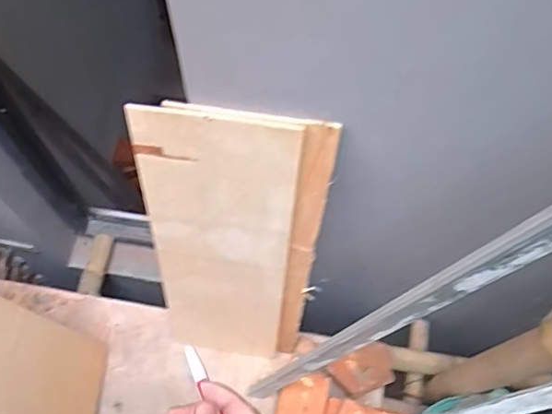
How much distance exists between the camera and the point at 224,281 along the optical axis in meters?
1.071

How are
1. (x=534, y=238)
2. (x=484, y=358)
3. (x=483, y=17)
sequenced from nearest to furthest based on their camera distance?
(x=534, y=238)
(x=483, y=17)
(x=484, y=358)

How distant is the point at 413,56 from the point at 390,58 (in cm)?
2.8

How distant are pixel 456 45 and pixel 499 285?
652 mm

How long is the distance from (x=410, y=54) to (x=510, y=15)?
0.375 ft

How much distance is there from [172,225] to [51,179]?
1.483 ft

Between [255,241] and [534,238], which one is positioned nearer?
[534,238]

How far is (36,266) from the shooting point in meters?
1.597

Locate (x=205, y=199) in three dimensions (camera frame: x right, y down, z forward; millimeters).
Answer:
(-118, -10, 891)

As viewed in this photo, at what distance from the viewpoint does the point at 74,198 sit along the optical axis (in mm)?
1411

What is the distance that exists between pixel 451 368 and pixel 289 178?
67.6 centimetres

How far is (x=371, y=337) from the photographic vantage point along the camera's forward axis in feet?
2.563

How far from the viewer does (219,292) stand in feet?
3.677

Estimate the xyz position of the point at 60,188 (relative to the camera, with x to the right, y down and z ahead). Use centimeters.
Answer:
(-53.3, -4.3, 131.8)

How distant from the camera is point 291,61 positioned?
2.338 feet

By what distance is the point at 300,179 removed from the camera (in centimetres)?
83.5

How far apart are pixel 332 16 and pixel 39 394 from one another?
0.747m

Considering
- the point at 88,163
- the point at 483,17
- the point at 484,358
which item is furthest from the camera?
the point at 88,163

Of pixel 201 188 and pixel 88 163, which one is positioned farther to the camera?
pixel 88 163

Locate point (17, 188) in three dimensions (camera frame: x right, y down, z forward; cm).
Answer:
(-58.0, -3.9, 119.5)

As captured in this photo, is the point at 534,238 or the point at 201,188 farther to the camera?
the point at 201,188

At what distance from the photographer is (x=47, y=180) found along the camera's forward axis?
123.4cm

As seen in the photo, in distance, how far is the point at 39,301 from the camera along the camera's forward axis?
4.223 feet
